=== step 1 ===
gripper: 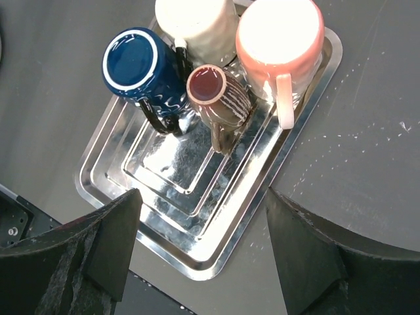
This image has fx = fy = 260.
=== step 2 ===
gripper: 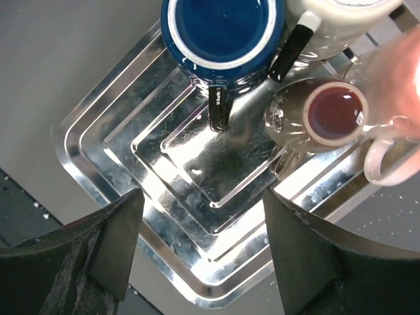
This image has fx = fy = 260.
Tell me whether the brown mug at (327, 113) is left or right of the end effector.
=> Right.
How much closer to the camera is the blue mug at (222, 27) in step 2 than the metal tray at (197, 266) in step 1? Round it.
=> 0.16 meters.
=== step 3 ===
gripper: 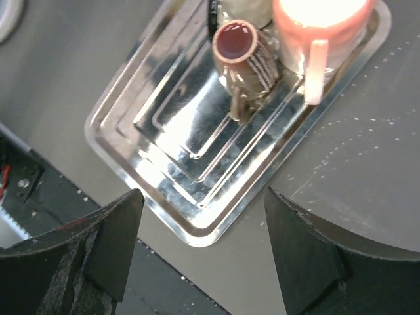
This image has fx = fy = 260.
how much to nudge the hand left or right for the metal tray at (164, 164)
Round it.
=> Left: 0.06 meters.
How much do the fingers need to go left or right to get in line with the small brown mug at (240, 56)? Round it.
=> Right: 0.03 meters.
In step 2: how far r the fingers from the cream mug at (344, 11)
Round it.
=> 0.14 meters.
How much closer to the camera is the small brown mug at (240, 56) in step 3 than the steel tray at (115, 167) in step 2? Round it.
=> 0.04 meters.
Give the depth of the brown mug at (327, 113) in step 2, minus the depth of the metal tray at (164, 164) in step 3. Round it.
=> -0.18 meters.
